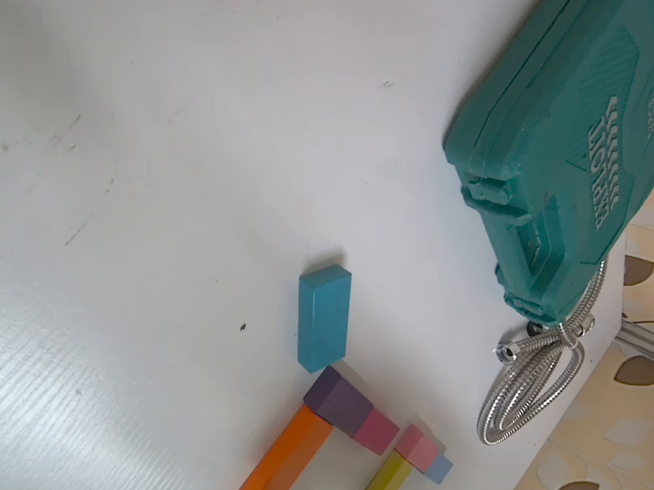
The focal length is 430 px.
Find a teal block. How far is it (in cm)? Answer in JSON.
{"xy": [322, 286], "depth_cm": 24.9}
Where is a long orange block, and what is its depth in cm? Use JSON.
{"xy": [270, 480], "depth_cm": 29.1}
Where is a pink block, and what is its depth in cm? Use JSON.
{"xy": [379, 429], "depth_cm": 35.2}
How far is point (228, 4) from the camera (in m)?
0.172
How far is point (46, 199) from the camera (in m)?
0.159
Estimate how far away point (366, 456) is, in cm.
38.7
